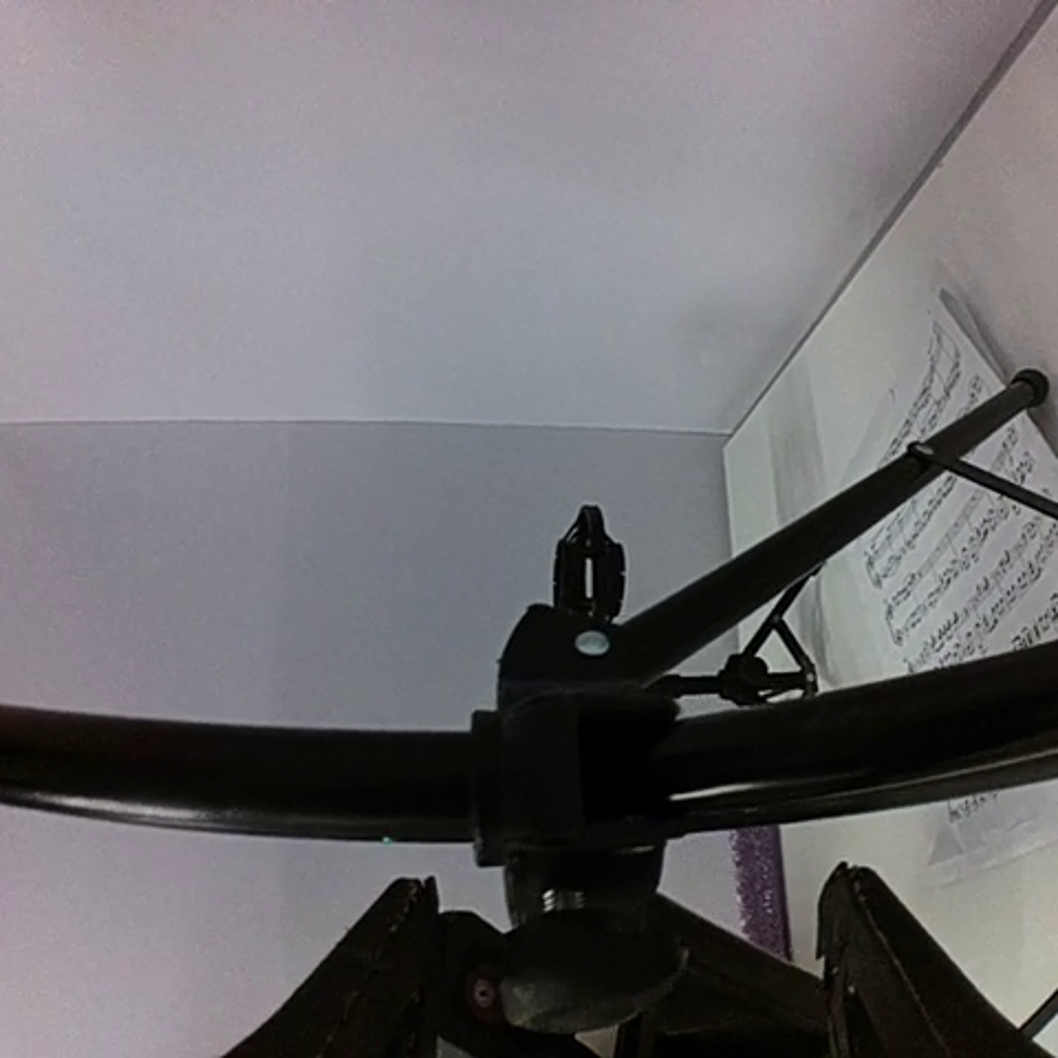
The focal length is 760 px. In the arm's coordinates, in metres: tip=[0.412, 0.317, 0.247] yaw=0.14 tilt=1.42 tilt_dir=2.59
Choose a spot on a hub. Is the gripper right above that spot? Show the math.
Hub: pixel (571, 761)
Spot straight below the gripper: (628, 917)
Gap right in the picture ~ 0.005 m, after correcting for the viewing angle (in raw pixels, the point is left of the landing spot)
Gap up in the picture ~ 0.022 m
Picture right, in the arm's axes = (cos(yaw), sin(yaw)) = (cos(0.14), sin(0.14)) = (0.990, 0.140)
Picture up, in the arm's axes = (-sin(yaw), cos(yaw)) = (-0.140, 0.990)
Move = gap right * picture right + gap up * picture up = 0.005 * (0.990, 0.140) + 0.022 * (-0.140, 0.990) = (0.002, 0.022) m
Goal = tip + move = (0.412, 0.317) + (0.002, 0.022) = (0.414, 0.339) m
Length of the move = sqrt(0.002**2 + 0.022**2) = 0.022 m
Lined up (within 0.02 m)? 0.022 >= 0.02, so no
